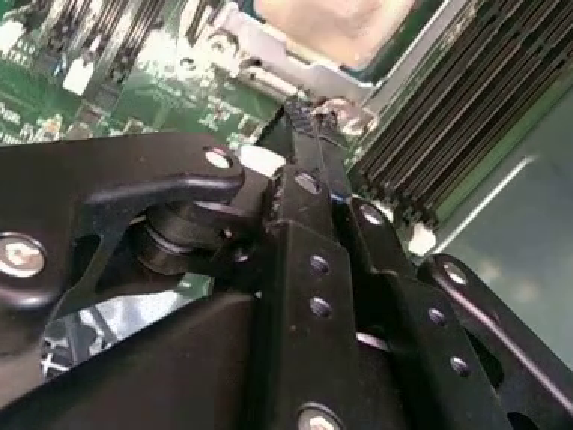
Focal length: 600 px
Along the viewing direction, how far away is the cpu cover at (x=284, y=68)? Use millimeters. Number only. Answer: 192
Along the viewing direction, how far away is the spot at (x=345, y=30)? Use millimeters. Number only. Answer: 184
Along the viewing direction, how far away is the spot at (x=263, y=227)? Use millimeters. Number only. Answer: 108
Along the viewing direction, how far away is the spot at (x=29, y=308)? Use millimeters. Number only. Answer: 66
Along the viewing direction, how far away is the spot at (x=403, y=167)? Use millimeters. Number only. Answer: 222
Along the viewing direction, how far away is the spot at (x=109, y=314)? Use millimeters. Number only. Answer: 276
